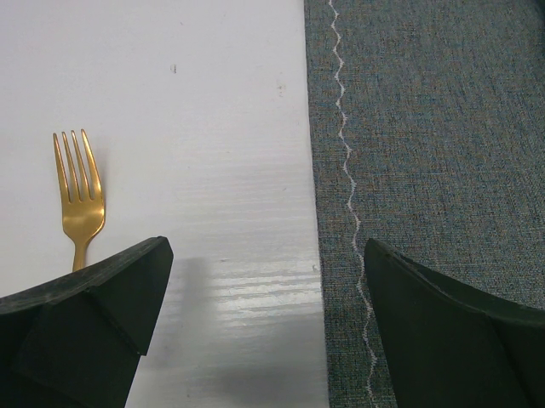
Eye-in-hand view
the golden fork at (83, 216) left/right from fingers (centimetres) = 10.9 left
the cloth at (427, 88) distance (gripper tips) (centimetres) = 15.6
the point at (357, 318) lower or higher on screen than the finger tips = lower
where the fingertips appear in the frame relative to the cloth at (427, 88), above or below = below
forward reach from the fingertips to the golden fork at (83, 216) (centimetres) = 3.6
